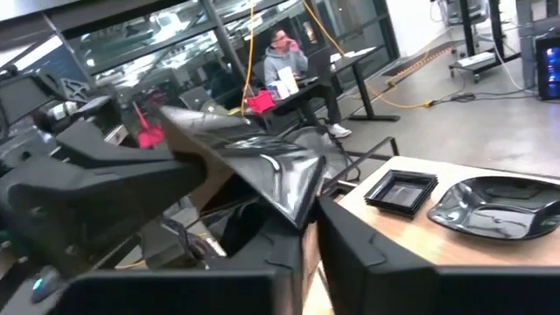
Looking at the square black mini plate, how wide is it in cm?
6.5

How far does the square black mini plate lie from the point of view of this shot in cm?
33.5

